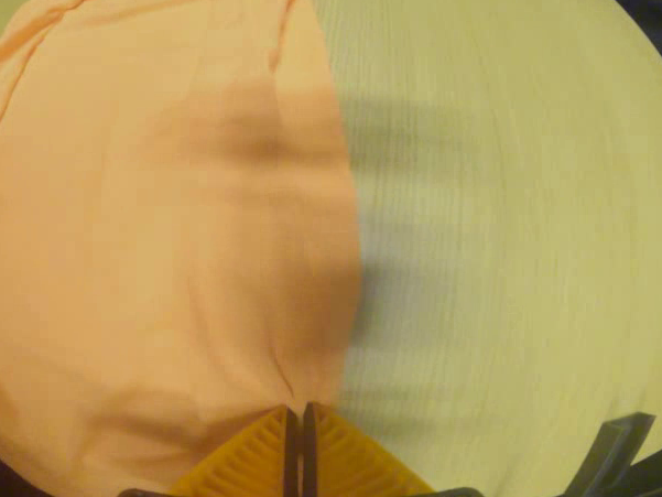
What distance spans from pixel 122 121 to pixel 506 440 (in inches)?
10.09

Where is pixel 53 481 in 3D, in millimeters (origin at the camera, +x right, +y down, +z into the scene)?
(-159, 157, 113)

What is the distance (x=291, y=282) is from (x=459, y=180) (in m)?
0.09

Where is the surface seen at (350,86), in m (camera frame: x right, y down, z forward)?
(0.011, -0.090, 0.157)

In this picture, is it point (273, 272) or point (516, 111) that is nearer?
point (273, 272)

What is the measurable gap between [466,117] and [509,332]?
0.12 metres

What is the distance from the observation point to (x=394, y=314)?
0.14m

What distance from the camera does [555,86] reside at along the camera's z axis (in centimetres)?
17.5

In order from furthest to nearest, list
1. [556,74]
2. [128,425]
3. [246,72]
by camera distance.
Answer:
[556,74] → [246,72] → [128,425]

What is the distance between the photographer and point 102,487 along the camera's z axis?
0.387 ft

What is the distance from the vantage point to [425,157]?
0.15 meters

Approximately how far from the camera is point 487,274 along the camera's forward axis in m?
0.14

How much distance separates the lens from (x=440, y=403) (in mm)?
133

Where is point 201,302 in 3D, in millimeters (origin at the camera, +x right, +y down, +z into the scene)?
(-52, 25, 135)

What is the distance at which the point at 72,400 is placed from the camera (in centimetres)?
12.4

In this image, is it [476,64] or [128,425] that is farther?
[476,64]

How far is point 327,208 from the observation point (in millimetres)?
143

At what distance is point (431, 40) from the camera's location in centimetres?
17.1

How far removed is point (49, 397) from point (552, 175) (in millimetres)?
293

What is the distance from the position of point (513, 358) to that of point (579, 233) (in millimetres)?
83

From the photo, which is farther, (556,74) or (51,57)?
(556,74)

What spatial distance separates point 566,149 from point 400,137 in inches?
4.16

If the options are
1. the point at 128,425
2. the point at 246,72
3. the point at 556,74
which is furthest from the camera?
the point at 556,74
